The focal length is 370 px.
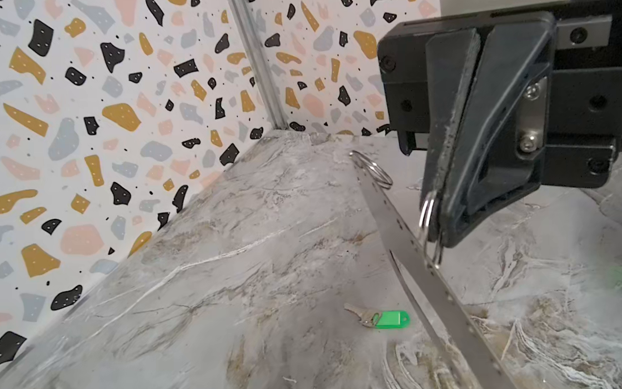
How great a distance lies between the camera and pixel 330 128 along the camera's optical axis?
923 mm

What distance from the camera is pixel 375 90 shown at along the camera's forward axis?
0.80 m

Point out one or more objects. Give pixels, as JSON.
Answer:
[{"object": "key ring", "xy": [392, 319]}]

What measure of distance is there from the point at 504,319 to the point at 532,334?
0.100 feet

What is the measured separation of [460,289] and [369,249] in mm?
140

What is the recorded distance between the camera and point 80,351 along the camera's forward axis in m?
0.54

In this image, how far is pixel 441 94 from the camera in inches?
5.35

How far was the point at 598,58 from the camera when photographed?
5.39 inches

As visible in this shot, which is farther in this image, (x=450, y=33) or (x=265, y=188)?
(x=265, y=188)

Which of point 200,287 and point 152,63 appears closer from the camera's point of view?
point 200,287

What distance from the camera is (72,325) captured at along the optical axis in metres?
0.58

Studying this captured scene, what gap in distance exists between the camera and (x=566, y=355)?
1.133ft

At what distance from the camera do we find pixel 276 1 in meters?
0.80

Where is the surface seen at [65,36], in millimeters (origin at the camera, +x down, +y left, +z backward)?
(-221, 362, -606)

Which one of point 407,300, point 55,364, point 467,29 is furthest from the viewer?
point 55,364

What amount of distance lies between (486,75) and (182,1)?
2.448 ft

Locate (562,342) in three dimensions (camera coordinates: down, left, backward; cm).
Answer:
(14.2, -25.9, -35.6)

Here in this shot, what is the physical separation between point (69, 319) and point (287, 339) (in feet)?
1.18
